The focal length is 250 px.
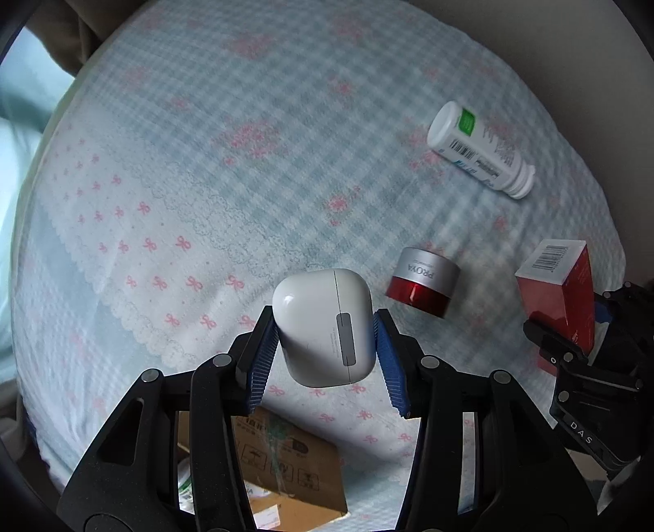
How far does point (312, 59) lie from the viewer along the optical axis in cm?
19.4

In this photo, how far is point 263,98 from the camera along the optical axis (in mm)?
195

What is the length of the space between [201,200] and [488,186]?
270 millimetres

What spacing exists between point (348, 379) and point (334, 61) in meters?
0.258

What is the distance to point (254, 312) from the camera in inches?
8.22

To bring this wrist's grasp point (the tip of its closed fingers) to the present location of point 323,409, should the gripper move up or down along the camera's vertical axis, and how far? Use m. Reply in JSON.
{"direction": "down", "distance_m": 0.125}

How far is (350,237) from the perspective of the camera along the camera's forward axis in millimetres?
207

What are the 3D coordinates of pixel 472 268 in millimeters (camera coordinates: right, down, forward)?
(138, 17, 211)

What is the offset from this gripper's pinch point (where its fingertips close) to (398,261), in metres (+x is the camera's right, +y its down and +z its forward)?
(0.056, -0.026, 0.061)

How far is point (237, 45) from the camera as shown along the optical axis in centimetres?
19.0

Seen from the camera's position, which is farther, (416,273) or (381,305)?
(381,305)

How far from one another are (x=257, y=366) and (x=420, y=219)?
18.1cm

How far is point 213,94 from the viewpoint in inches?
7.64

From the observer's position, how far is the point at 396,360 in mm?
75

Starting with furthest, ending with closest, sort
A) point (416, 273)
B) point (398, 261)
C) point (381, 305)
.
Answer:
point (381, 305) > point (398, 261) > point (416, 273)

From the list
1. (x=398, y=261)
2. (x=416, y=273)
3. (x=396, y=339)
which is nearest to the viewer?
(x=396, y=339)

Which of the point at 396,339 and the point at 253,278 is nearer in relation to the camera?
the point at 396,339

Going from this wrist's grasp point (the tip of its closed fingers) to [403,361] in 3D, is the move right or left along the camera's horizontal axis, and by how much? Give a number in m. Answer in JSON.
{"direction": "right", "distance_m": 0.025}

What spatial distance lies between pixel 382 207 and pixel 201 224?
15.8 cm

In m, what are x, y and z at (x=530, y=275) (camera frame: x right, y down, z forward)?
(0.125, 0.015, 0.117)

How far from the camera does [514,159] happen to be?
16.2 centimetres

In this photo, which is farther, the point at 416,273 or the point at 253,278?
the point at 253,278

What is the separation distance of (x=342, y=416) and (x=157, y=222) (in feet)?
0.872

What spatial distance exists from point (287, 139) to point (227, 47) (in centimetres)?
14.5

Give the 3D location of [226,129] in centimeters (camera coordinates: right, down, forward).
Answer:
(-9.1, -11.0, 19.7)

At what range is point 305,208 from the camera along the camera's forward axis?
204 mm

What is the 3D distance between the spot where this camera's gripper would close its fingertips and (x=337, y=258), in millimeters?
83
